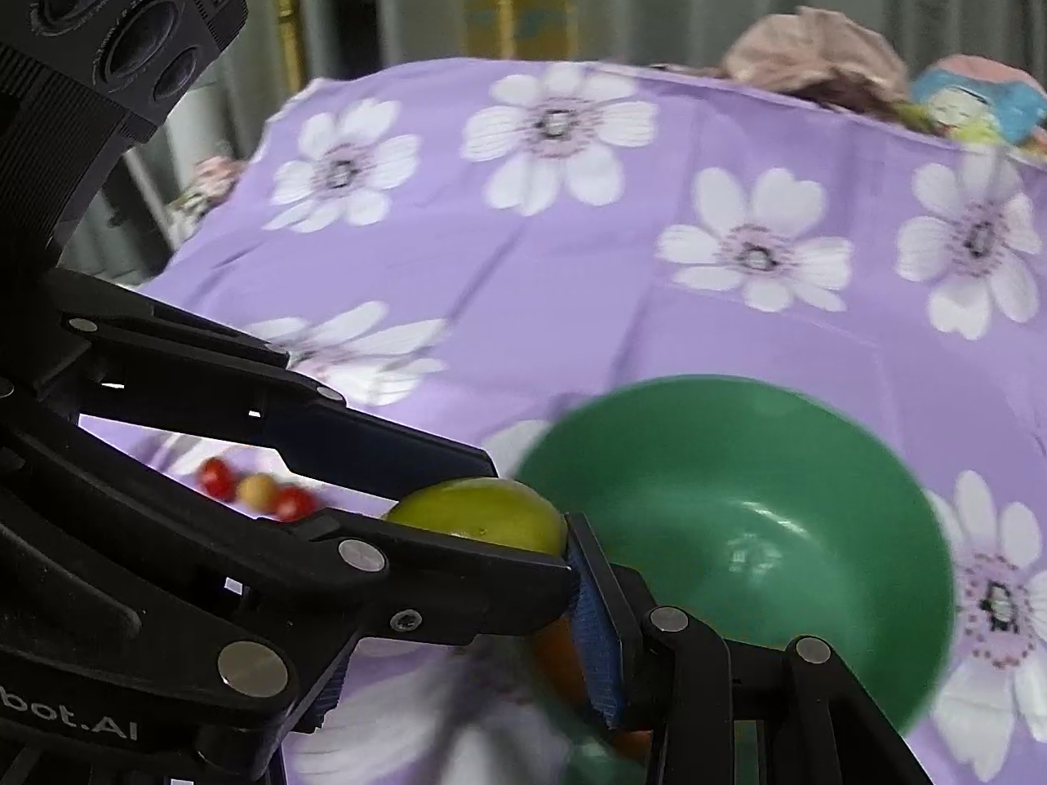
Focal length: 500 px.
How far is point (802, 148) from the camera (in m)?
0.44
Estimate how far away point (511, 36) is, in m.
0.85
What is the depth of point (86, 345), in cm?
7.8
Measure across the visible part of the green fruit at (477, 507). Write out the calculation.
True size ≈ 3.4 cm
Edge pixels: (412, 495), (566, 525)
Size in pixels = √((566 - 412)² + (525 - 495)²) = 157 px
